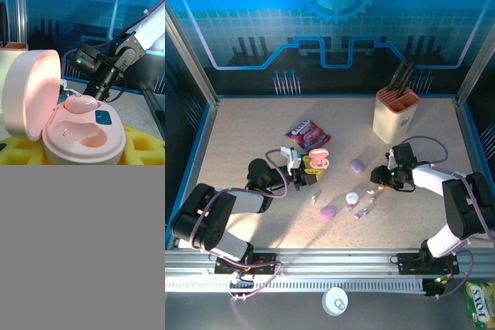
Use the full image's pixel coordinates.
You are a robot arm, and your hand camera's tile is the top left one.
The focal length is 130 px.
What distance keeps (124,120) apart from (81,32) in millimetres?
492

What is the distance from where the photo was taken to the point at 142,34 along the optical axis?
0.975 feet

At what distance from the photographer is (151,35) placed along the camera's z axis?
0.300 meters

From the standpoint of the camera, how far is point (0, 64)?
35.0cm

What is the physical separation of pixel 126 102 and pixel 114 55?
0.328m

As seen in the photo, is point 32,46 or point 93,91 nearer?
point 93,91

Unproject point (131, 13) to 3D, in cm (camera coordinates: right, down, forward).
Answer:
(23.1, -32.9, 63.0)

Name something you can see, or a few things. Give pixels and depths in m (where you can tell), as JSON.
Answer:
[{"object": "lid", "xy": [29, 93]}, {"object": "pink case", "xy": [82, 141], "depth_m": 0.072}]

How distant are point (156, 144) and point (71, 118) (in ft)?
0.160

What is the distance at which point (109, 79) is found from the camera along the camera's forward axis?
328 mm

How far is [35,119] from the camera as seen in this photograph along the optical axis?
2.95 inches

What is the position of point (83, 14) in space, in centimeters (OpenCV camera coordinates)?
(0.6, -34.8, 67.8)

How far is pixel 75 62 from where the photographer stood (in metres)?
0.315

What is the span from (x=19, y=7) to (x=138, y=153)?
85.7 centimetres

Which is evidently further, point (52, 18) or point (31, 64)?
point (52, 18)

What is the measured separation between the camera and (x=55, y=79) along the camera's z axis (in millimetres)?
108

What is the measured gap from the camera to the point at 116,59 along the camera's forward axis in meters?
0.304
